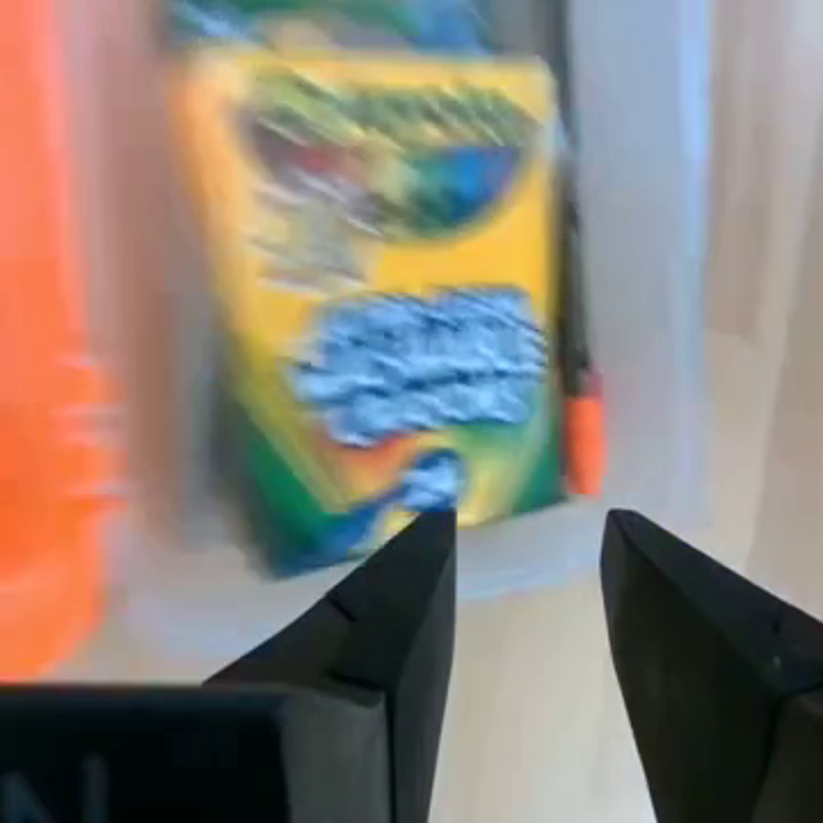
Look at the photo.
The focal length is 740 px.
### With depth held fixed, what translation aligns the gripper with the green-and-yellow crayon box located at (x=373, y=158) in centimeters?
left 2.7 centimeters, up 5.4 centimeters

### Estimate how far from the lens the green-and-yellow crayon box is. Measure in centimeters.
around 13.7 centimeters

